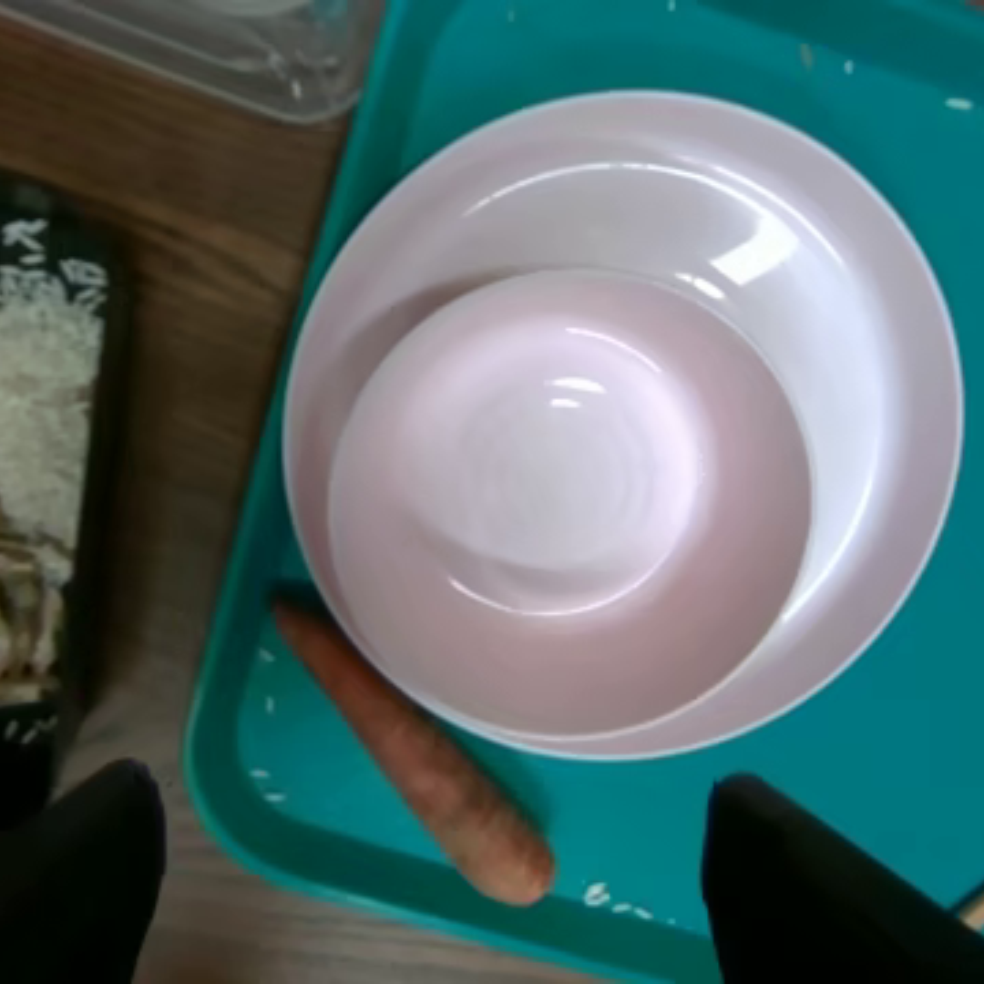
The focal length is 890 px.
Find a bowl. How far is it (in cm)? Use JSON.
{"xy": [572, 515], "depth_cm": 26.4}
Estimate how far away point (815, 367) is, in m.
0.255
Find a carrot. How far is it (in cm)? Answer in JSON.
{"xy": [498, 851], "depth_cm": 26.8}
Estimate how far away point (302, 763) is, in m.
0.291
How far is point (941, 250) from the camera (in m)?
0.253
